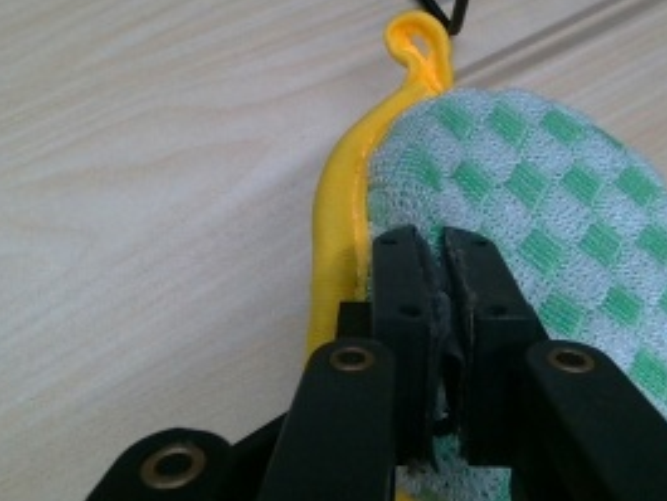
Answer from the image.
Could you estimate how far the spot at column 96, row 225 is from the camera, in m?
Approximately 0.167 m.

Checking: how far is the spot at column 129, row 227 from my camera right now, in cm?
Estimated at 16.7 cm.

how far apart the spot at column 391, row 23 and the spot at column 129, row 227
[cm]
approx 10.3 cm

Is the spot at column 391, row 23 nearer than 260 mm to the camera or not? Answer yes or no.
Yes.

